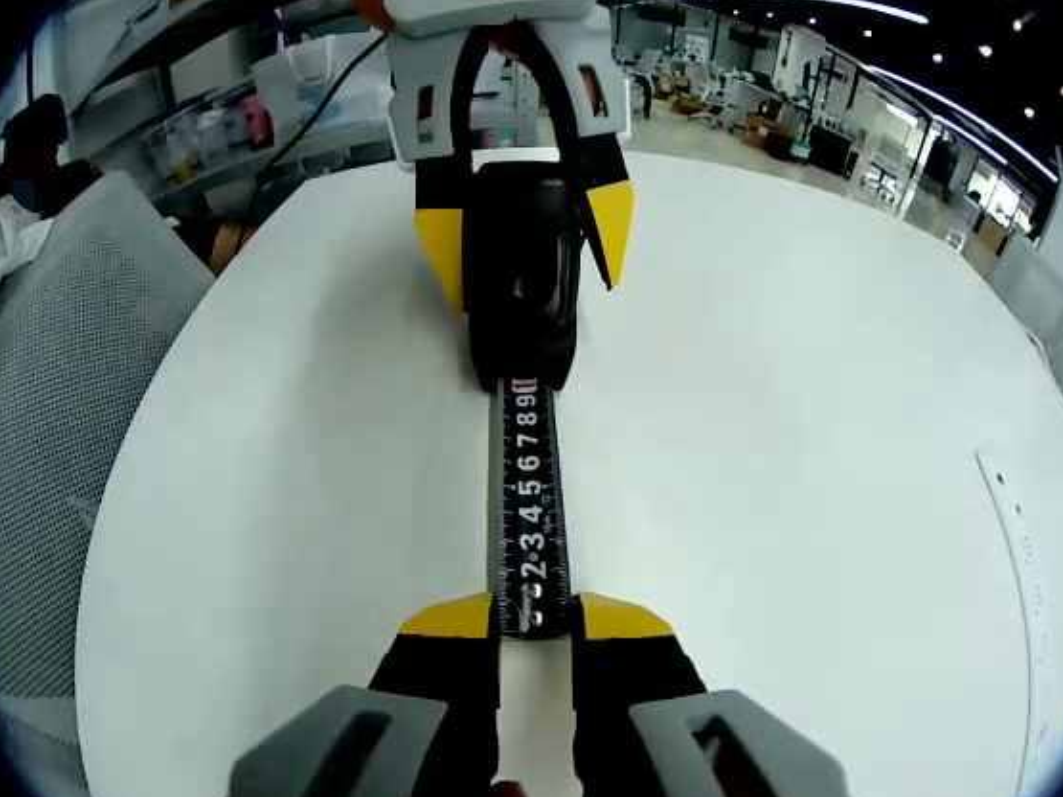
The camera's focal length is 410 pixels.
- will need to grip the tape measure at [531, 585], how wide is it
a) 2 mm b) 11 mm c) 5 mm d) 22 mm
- d
